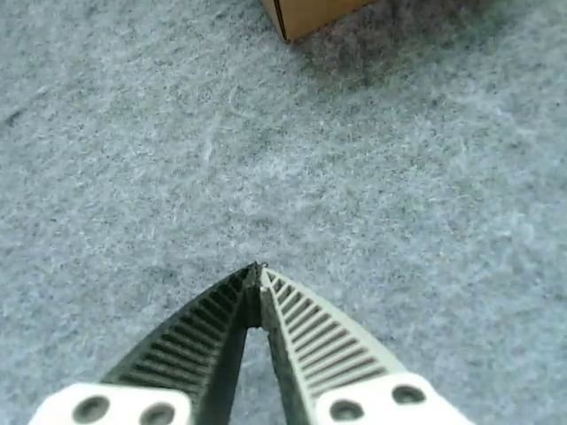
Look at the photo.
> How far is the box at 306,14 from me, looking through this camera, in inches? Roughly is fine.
6 inches
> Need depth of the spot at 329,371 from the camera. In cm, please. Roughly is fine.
9 centimetres
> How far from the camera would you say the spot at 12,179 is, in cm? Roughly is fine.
17 centimetres
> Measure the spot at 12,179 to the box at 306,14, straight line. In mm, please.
135 millimetres
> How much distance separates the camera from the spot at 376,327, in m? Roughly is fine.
0.13 metres
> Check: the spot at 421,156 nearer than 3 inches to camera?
no
